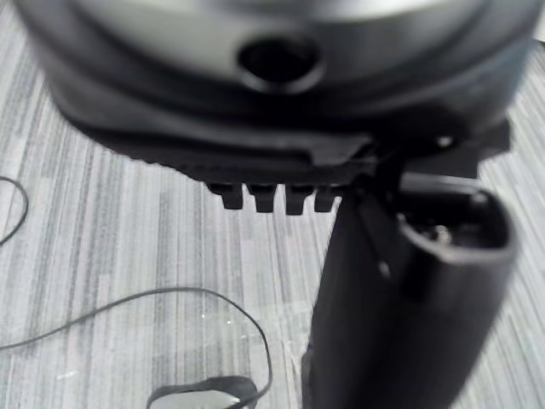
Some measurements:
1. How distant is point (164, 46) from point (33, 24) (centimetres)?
2.1 centimetres
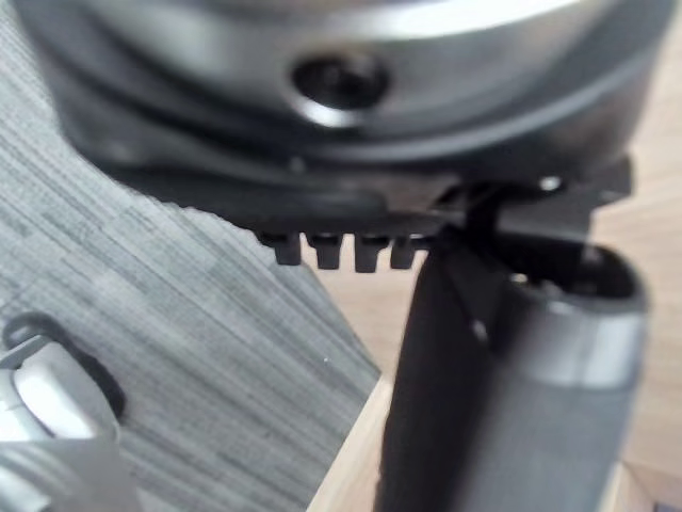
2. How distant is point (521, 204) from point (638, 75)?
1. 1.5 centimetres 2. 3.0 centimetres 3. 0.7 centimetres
2
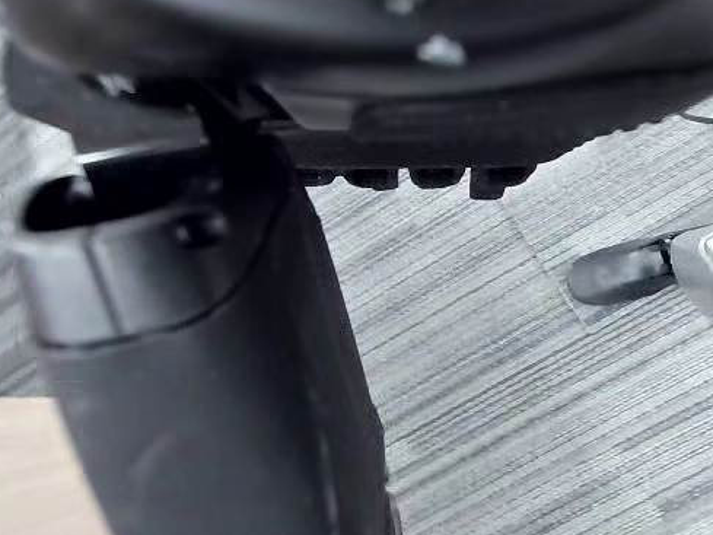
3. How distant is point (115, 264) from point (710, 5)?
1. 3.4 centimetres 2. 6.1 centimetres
2
